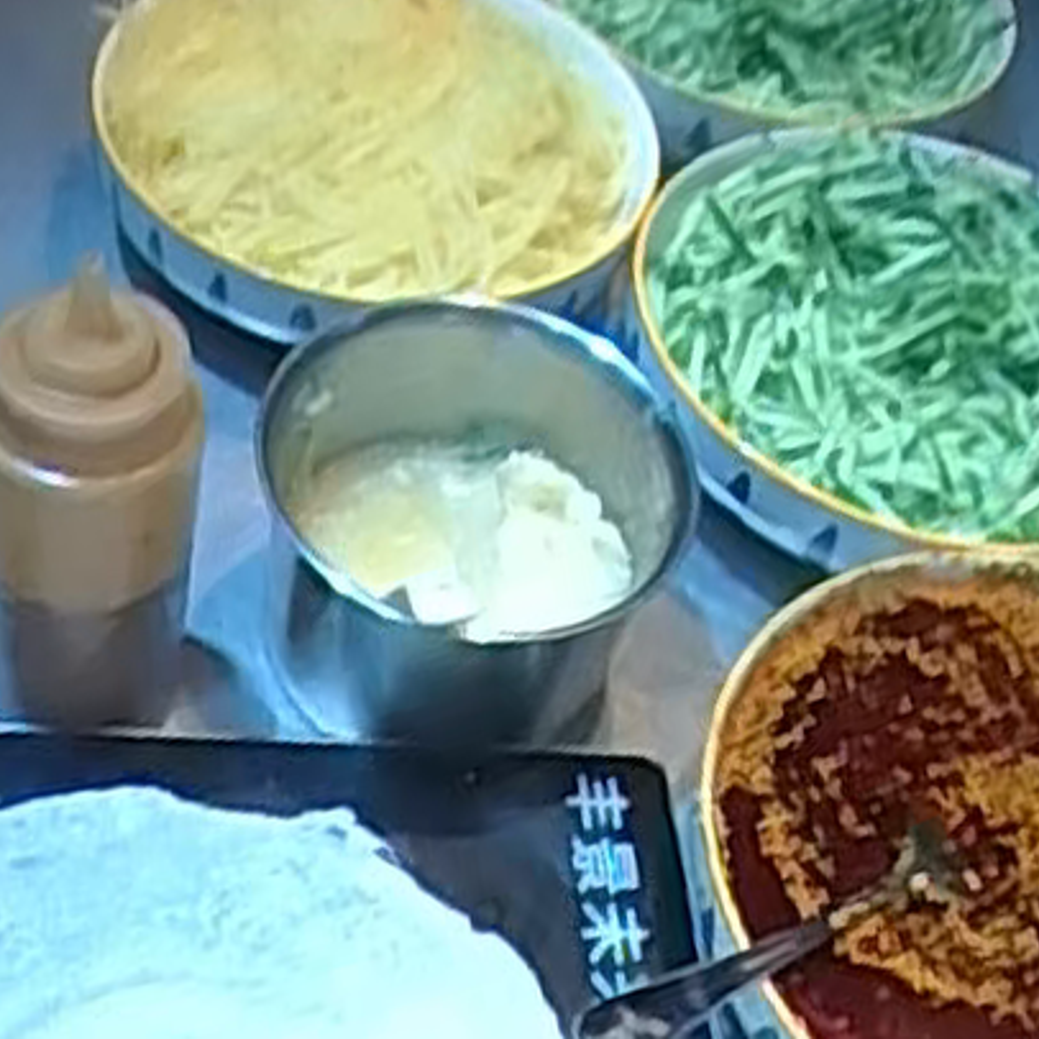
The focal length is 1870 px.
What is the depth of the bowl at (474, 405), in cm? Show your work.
Endpoints: (474, 301), (474, 751)
Actual span ≈ 14.8 cm
Span in pixels = 751 - 301 = 450 px
Distance = focal length · actual span / span in pixels = 1870 · 14.8 / 450 = 61.5 cm
